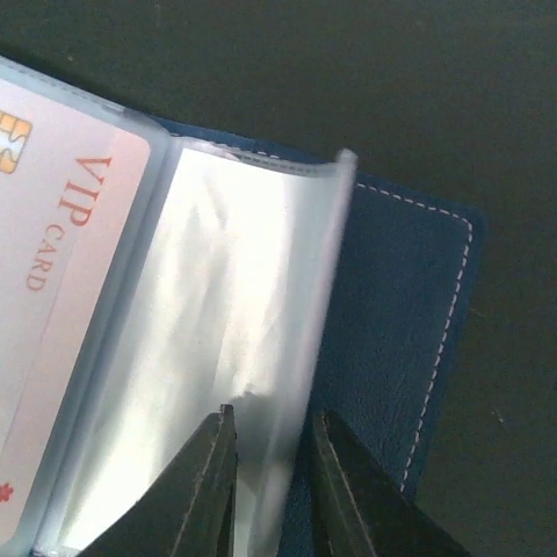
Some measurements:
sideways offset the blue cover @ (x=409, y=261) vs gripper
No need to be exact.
The lateral offset of the blue cover @ (x=409, y=261) from the gripper fingertips is 4 centimetres to the right.
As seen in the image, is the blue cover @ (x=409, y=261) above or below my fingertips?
The blue cover @ (x=409, y=261) appears above the fingertips in the image.
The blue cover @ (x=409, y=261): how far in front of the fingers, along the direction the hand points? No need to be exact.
In the pointing direction, the distance still to close between the jaws and the blue cover @ (x=409, y=261) is 4 centimetres.
